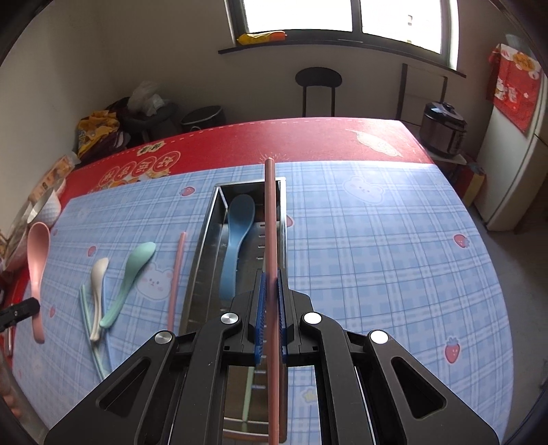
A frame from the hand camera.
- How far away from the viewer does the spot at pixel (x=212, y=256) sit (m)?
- roughly 0.240 m
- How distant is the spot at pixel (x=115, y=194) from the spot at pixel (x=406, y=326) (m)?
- roughly 0.570 m
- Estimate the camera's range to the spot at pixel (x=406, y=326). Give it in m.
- roughly 0.168 m
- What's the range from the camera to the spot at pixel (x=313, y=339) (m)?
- roughly 0.071 m
